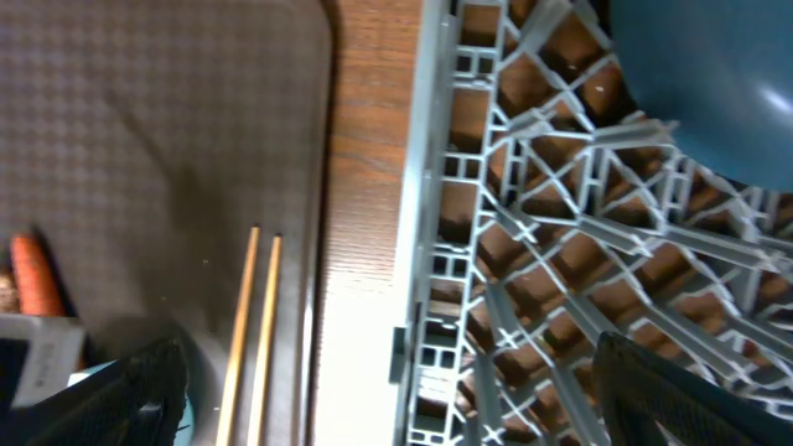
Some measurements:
shift to point the jaws at the large dark blue bowl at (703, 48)	Right by 132 millimetres, then up by 67 millimetres.
fingertips → the orange carrot-like stick	360 millimetres.
distance from camera to the large dark blue bowl	170 millimetres.
side offset from the gripper to the chopstick at (270, 292)	Left by 95 millimetres.
measured depth of the chopstick at (270, 292)	308 millimetres.
